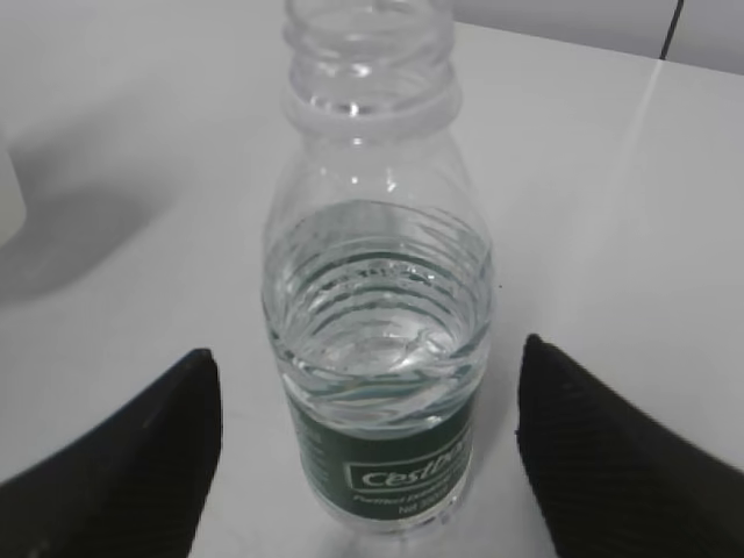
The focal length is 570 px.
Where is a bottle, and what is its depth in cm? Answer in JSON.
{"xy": [391, 173], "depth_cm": 35.3}
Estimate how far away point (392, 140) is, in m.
0.378
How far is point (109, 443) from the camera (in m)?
0.082
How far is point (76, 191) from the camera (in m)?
0.353
